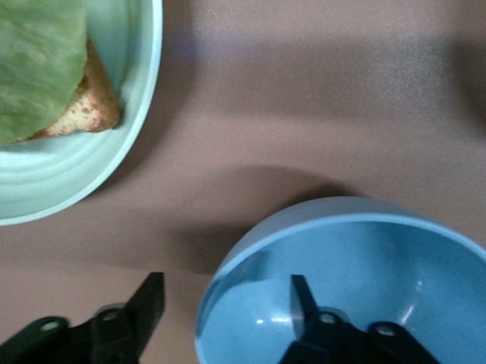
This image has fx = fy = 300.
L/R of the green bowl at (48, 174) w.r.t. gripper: Left.
